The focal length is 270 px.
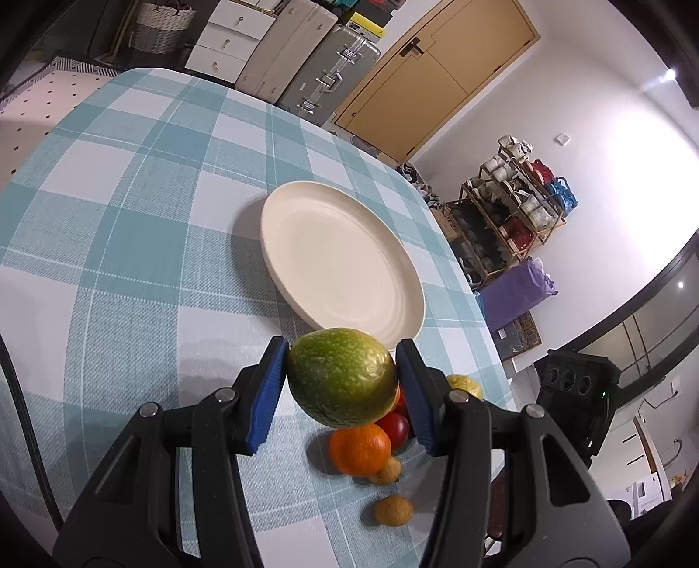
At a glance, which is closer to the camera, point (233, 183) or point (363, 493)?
point (363, 493)

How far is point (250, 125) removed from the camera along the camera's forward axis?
0.375m

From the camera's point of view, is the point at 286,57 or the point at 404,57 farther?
the point at 404,57

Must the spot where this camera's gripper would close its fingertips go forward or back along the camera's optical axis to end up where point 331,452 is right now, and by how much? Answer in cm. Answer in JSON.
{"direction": "forward", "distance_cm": 3.1}

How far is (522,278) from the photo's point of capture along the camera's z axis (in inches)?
58.69

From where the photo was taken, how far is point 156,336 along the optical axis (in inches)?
5.82

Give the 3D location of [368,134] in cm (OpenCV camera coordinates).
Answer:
(25.8, -141.9, 246.4)

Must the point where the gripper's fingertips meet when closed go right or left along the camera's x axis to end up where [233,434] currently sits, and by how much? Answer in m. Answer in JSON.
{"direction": "left", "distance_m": 0.031}

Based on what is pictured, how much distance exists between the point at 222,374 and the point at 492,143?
2.773 metres

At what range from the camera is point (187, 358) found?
155mm

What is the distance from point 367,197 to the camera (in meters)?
0.485

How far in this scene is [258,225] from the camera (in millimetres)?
269

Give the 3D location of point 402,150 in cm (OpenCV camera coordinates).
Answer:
(65.3, -136.7, 270.5)

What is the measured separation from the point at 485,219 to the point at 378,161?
1660mm

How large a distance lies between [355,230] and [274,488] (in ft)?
1.027

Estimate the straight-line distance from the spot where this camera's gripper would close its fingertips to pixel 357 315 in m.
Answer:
0.164

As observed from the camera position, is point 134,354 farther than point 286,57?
No

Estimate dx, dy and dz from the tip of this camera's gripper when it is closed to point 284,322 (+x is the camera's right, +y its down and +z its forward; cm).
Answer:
(-5.0, 0.7, 9.4)

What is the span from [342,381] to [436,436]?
4.1 cm

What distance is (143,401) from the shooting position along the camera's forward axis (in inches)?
4.67

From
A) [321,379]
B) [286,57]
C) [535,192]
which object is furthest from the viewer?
[535,192]

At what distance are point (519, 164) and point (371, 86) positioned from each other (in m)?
1.452

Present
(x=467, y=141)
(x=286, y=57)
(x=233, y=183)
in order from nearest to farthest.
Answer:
1. (x=233, y=183)
2. (x=286, y=57)
3. (x=467, y=141)

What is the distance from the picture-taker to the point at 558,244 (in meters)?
1.531

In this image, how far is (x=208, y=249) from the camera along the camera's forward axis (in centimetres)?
21.3

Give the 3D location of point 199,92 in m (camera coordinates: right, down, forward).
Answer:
(-0.249, -0.315, 0.337)

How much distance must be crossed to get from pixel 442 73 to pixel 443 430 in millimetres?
2861
